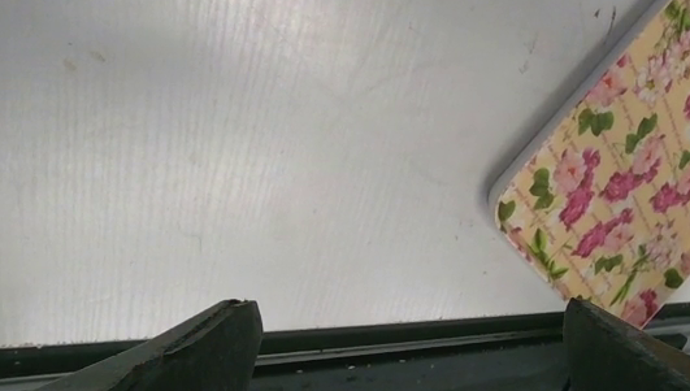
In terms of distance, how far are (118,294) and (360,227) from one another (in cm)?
13.5

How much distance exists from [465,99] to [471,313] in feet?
0.576

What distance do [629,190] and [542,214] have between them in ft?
0.306

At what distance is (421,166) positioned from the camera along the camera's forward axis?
0.342 m

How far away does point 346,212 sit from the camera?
13.13 inches

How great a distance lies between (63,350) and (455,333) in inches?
10.83

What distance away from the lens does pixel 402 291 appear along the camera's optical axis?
1.253 feet

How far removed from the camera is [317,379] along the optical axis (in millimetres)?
389

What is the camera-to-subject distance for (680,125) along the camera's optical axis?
0.431 m

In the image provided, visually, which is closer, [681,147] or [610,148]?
[610,148]

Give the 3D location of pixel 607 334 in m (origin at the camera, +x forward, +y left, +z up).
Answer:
(0.108, -0.053, -0.028)

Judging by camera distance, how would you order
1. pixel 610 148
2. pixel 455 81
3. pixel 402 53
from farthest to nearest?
1. pixel 610 148
2. pixel 455 81
3. pixel 402 53

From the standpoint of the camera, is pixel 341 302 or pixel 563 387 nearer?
pixel 341 302

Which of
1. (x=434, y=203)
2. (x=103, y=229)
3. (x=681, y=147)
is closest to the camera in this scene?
(x=103, y=229)

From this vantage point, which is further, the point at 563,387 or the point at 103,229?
the point at 563,387

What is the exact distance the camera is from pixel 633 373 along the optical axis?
0.306ft

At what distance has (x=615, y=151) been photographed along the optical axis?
410 millimetres

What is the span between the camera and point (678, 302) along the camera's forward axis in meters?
0.578

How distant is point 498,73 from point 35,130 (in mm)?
240

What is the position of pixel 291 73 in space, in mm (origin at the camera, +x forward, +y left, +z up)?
(285, 25, 59)

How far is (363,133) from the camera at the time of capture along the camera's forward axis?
12.45 inches

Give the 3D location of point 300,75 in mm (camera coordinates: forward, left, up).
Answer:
(287, 21, 58)

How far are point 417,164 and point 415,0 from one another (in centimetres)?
9.3
